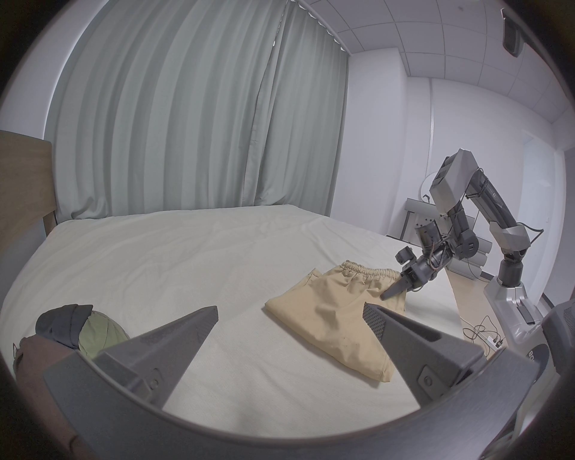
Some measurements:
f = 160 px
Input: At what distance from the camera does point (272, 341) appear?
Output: Estimated at 23.7 centimeters.
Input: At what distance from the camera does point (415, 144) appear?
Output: Estimated at 177.2 centimeters.
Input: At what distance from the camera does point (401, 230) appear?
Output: Estimated at 214.0 centimeters.
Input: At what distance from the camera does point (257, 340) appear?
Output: Estimated at 23.5 centimeters.
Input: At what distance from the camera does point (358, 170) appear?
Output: Estimated at 194.4 centimeters.
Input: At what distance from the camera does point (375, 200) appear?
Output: Estimated at 192.4 centimeters.
